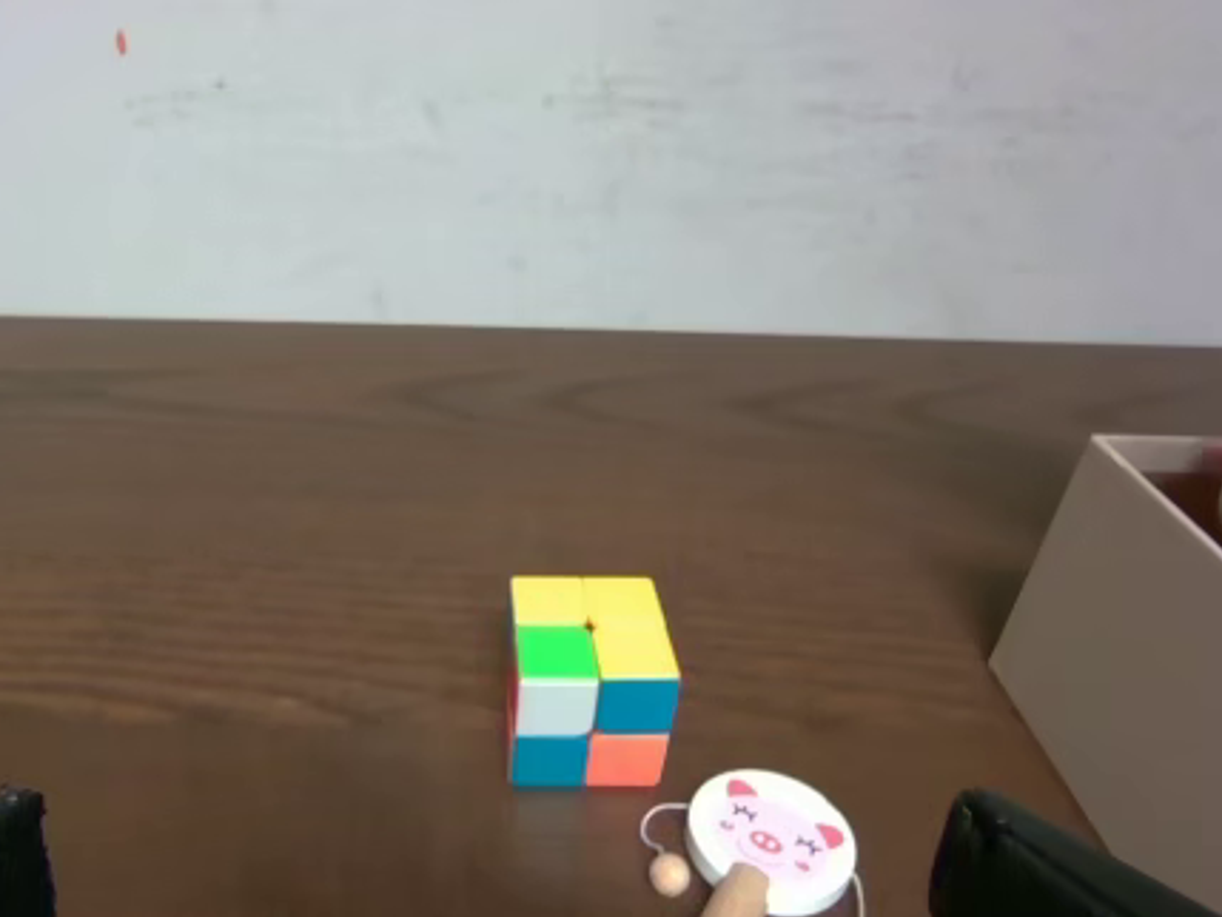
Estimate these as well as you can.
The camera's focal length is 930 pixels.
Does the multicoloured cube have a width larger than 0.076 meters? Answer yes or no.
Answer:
No.
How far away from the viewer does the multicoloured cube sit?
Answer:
0.279 meters.
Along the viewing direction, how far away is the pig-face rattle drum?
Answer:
0.275 meters.
